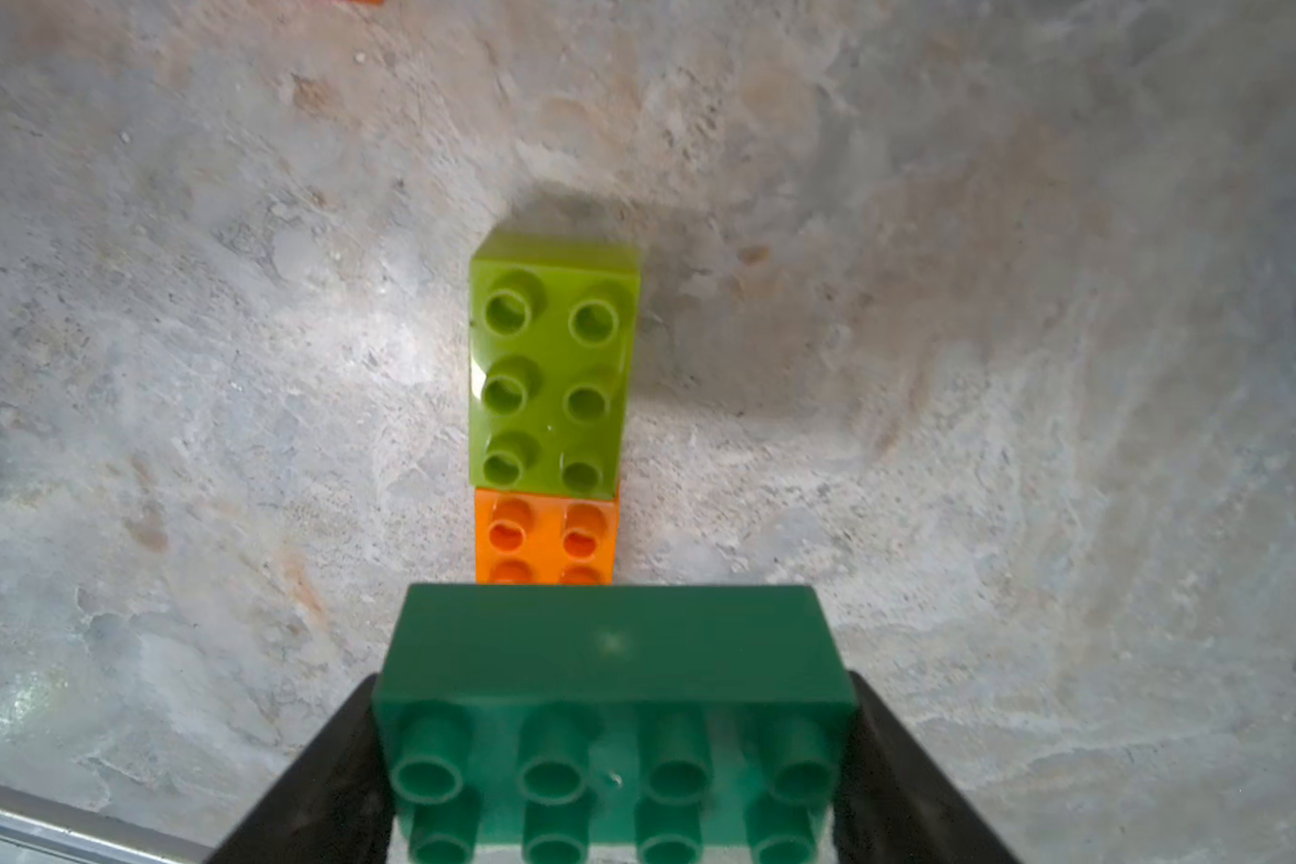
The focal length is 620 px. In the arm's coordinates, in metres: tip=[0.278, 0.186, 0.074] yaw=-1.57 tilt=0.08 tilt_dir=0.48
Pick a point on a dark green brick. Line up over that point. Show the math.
Dark green brick: pixel (608, 647)
Spot straight below the gripper: (603, 700)
Gap right in the picture ~ 0.001 m
Gap up in the picture ~ 0.018 m
Picture right, in the arm's axes = (cos(yaw), sin(yaw)) = (cos(-1.57), sin(-1.57)) = (0.001, -1.000)
Picture up, in the arm's axes = (-sin(yaw), cos(yaw)) = (1.000, 0.001)
Move = gap right * picture right + gap up * picture up = 0.001 * (0.001, -1.000) + 0.018 * (1.000, 0.001) = (0.018, -0.001) m
New position = tip + move = (0.278, 0.186) + (0.018, -0.001) = (0.296, 0.185) m
Distance to move = sqrt(0.018**2 + (-0.001)**2) = 0.018 m
Already lined up (within 0.02 m)? 0.018 < 0.02, so yes
